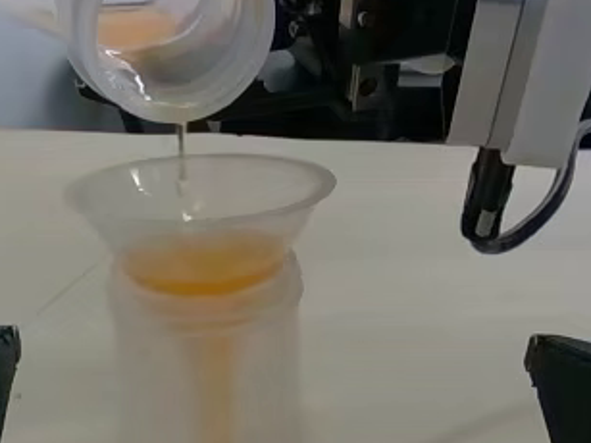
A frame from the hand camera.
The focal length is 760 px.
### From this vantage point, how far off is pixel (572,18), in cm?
16.7 centimeters.

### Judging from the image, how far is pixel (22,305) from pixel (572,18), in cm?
35.2 centimeters.

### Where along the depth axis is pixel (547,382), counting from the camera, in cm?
10.0 centimeters.

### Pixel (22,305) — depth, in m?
0.430 meters.

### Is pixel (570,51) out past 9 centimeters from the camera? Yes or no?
Yes.

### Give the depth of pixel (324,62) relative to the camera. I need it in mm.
204 millimeters.

